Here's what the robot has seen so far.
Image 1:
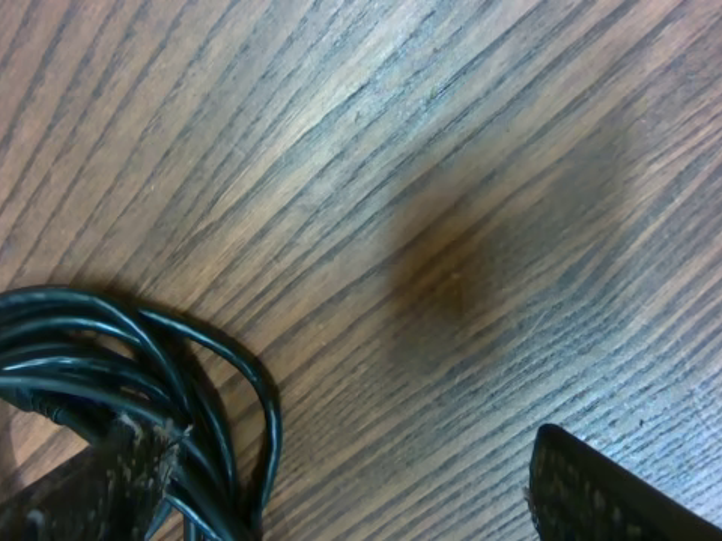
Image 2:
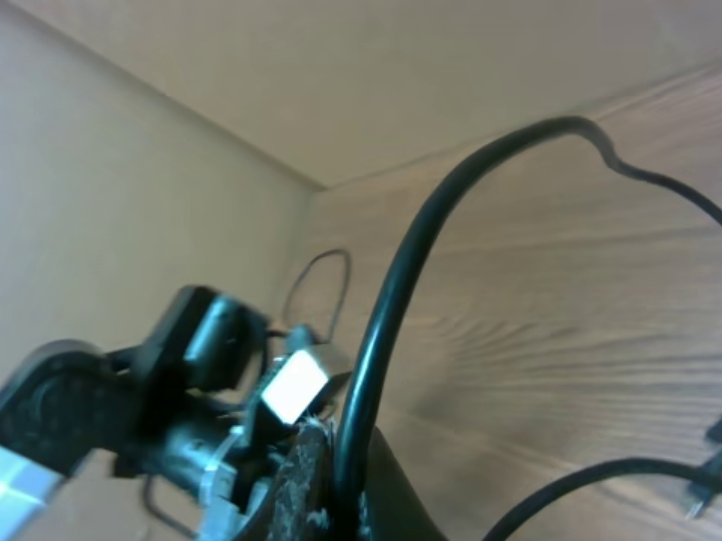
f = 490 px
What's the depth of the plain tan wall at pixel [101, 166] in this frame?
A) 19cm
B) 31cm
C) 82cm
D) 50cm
C
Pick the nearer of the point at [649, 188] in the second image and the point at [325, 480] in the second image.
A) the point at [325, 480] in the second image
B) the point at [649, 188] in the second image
A
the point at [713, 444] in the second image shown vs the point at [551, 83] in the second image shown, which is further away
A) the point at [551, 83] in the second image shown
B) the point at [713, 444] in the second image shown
A
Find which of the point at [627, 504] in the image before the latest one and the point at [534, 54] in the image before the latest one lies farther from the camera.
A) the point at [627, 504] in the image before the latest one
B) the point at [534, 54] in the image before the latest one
B
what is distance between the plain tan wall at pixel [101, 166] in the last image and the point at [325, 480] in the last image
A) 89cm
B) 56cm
A
